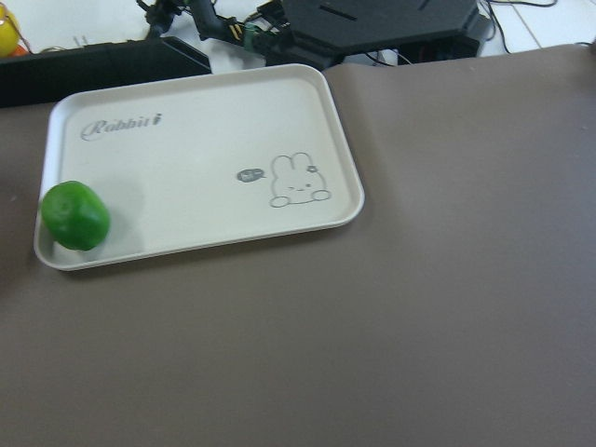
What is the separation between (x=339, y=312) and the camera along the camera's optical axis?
358 millimetres

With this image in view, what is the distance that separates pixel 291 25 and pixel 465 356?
43.3 centimetres

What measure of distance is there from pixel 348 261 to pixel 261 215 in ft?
0.298

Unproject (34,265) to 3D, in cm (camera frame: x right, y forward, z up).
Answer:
(-23.3, 38.2, -3.5)

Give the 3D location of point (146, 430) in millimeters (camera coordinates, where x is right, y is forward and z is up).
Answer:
(-110, 313, -148)

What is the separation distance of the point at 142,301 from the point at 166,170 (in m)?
0.135

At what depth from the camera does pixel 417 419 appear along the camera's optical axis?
316mm

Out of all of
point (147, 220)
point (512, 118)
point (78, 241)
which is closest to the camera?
point (78, 241)

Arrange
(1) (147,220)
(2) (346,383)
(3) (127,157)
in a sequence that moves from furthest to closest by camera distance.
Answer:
(3) (127,157) > (1) (147,220) > (2) (346,383)

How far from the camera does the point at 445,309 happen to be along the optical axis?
0.358 meters

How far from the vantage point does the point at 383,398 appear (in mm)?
323

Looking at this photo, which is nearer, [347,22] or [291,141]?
[291,141]

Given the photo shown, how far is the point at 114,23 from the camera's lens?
2.185 feet

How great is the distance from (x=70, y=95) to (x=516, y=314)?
1.682 ft

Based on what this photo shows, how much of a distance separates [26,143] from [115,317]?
0.773ft

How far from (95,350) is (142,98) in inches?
10.87

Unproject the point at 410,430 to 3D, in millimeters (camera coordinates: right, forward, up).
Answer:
(81, 312, -148)

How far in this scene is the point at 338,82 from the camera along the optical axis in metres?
0.494

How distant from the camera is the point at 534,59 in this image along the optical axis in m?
0.521

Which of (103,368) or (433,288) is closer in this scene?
(103,368)

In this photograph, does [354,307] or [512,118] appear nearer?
[354,307]

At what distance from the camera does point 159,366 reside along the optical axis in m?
0.336

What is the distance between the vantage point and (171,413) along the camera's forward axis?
1.045 feet
